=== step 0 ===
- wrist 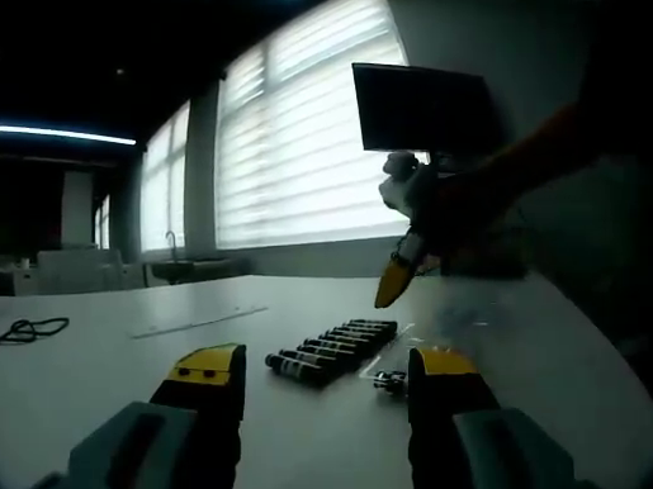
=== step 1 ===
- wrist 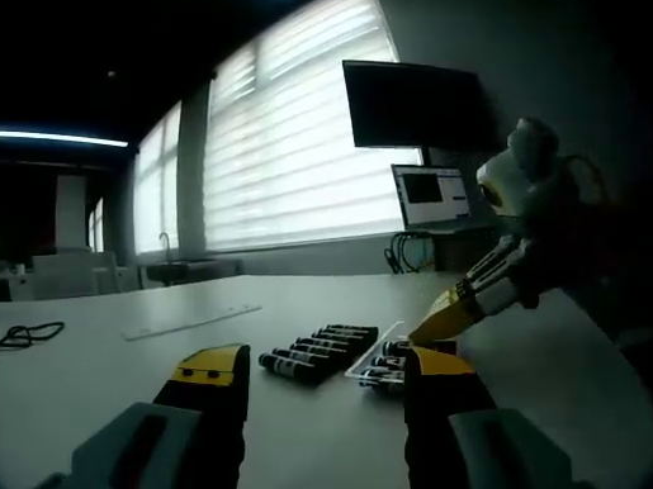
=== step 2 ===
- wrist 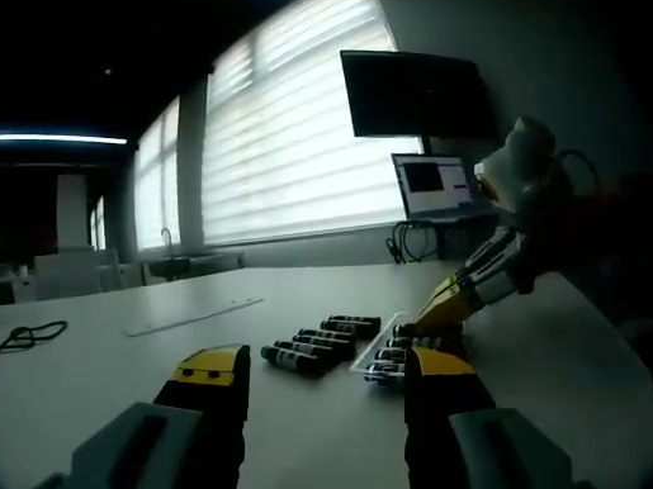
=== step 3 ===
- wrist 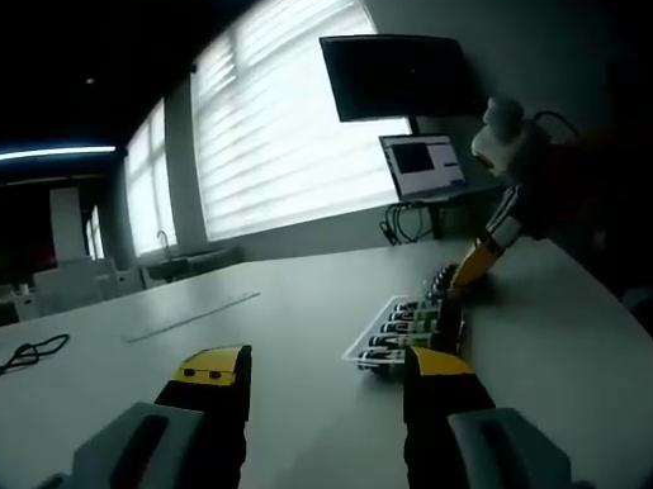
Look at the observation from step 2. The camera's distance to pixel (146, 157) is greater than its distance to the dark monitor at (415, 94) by 205cm.
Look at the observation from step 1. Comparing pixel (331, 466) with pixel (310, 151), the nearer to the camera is pixel (331, 466).
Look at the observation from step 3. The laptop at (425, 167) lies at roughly 90cm from the camera.
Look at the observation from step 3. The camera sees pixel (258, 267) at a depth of 97cm.
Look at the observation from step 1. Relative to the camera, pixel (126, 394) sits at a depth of 18cm.
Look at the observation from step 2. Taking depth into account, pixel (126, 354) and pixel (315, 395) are 29cm apart.
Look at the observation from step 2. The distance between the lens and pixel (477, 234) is 91cm.
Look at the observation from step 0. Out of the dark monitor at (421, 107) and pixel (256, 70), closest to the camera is the dark monitor at (421, 107).
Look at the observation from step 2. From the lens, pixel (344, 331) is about 29cm away.
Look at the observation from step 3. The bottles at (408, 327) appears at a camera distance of 20cm.
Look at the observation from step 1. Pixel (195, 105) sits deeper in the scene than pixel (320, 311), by 165cm.
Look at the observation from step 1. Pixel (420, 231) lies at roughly 81cm from the camera.
